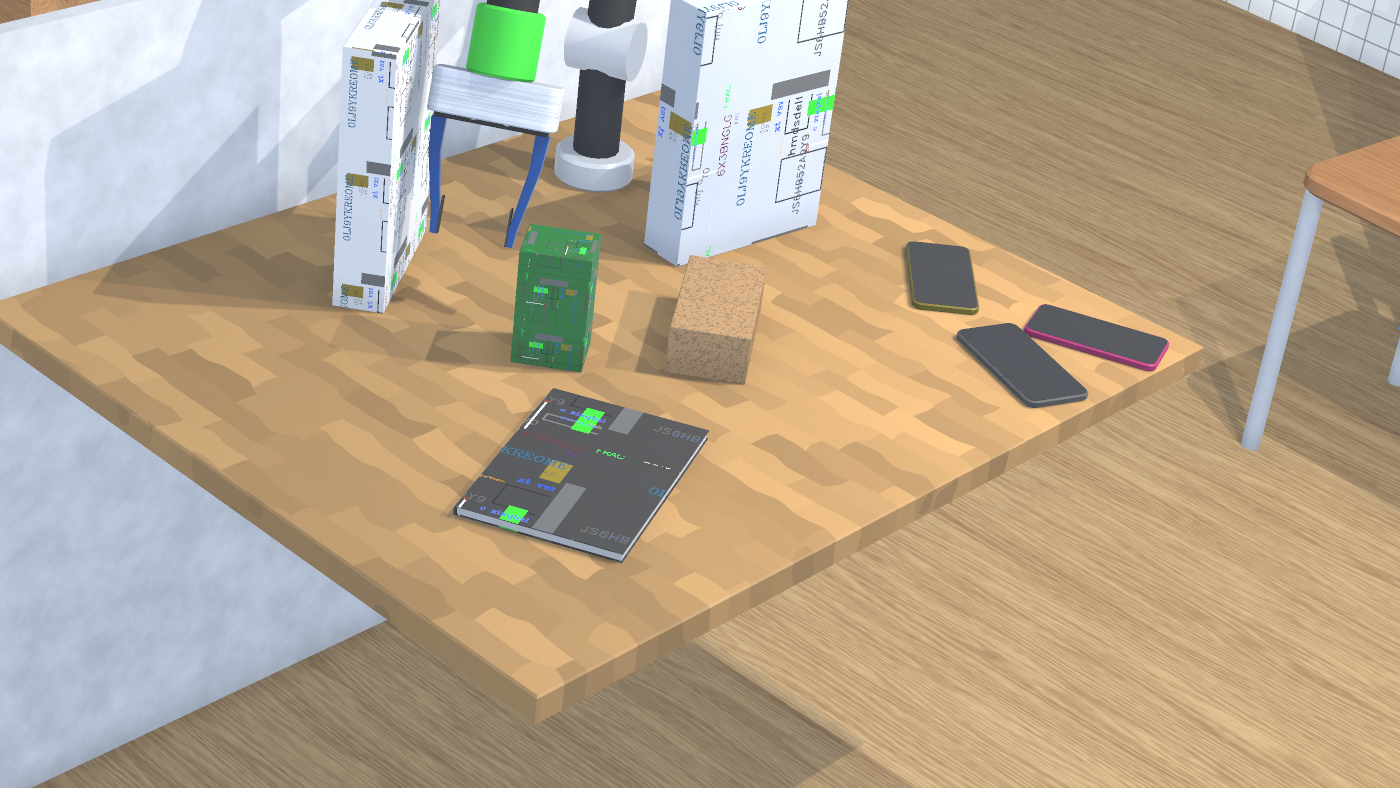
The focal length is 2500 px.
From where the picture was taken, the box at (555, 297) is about 244 centimetres away.
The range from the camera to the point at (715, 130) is 264 centimetres.
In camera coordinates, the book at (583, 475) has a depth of 230 centimetres.
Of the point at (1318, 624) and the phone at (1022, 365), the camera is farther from the point at (1318, 624).
